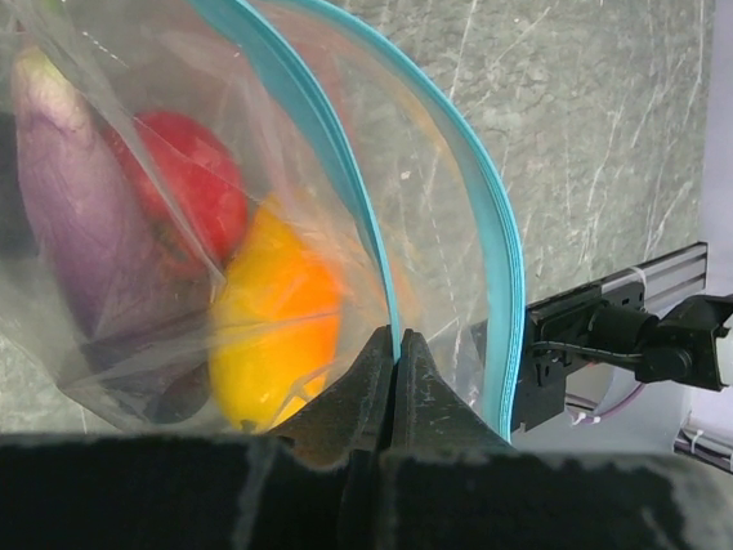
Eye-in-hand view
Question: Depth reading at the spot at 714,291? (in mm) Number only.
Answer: 734

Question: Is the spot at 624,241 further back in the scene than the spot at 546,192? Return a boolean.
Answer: True

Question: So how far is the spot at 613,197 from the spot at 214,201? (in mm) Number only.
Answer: 460

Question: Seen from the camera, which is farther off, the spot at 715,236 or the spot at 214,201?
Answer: spot at 715,236

